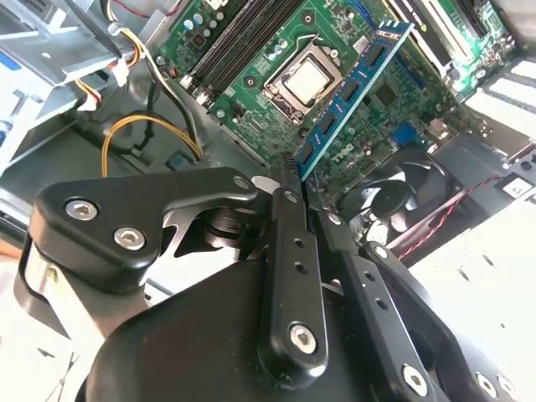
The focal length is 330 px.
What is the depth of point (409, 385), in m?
0.064
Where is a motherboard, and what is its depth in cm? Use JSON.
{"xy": [265, 63], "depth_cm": 30.7}
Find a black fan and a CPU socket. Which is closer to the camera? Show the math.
Black fan: at (410, 186), depth ≈ 26.5 cm
CPU socket: at (310, 74), depth ≈ 30.8 cm
Comparison: 26.5 < 30.8
Closer: black fan
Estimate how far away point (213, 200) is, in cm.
10.4
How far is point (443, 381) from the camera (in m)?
0.084
